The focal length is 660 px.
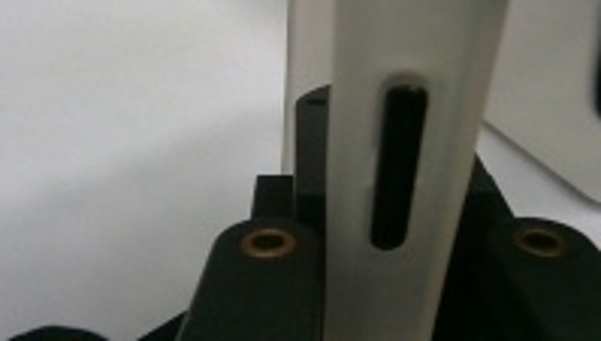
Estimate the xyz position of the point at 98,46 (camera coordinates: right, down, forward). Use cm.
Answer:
(-9.8, -6.0, 31.4)

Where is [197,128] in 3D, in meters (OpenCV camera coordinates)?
(-0.046, -0.019, 0.293)

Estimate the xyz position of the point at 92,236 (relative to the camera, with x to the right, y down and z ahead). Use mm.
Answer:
(-75, 24, 241)

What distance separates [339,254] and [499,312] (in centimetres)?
1.9

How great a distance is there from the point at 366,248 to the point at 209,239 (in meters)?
0.182

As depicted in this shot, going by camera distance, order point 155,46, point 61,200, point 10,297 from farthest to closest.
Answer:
point 155,46
point 61,200
point 10,297

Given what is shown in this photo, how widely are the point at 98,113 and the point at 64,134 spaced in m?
0.019

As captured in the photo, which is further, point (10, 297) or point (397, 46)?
point (10, 297)

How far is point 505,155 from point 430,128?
0.283 meters

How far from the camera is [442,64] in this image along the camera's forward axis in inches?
2.44

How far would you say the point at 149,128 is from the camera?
285 mm

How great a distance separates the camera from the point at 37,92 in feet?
0.929

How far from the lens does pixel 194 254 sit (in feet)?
0.809

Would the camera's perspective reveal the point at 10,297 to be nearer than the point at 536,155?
Yes

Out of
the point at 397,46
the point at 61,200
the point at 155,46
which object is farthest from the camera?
the point at 155,46

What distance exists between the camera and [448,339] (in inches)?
3.52

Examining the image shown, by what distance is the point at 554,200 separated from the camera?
32.0 centimetres

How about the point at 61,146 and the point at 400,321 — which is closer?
the point at 400,321

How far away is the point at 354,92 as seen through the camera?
66 mm

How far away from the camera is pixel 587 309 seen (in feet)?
0.217

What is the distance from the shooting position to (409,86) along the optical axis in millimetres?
64
